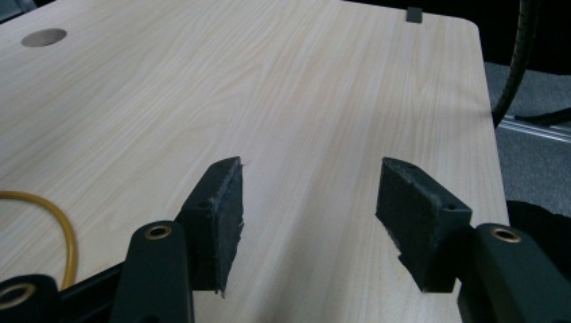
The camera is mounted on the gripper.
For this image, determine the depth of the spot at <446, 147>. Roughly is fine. Roughly 10 inches.
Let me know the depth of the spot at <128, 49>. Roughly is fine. It's 14 inches away.
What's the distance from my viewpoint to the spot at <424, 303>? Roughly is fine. I'd say 6 inches.
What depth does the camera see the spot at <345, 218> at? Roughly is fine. Somewhere near 8 inches.
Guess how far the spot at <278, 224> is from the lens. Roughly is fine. 8 inches or so.
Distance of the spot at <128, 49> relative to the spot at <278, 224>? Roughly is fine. Best guess: 11 inches.
